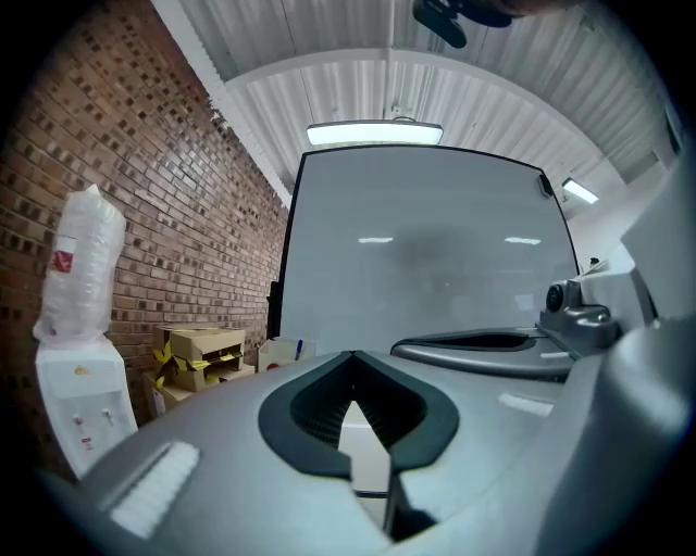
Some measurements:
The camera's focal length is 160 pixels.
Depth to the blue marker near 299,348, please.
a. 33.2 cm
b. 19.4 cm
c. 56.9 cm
a

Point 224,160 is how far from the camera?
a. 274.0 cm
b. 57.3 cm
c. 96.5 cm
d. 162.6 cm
c

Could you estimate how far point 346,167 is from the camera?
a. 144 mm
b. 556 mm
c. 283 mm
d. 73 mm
b

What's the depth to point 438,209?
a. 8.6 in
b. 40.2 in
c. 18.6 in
c

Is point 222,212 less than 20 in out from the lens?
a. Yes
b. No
b

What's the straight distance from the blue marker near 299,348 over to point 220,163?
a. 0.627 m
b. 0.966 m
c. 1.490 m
c

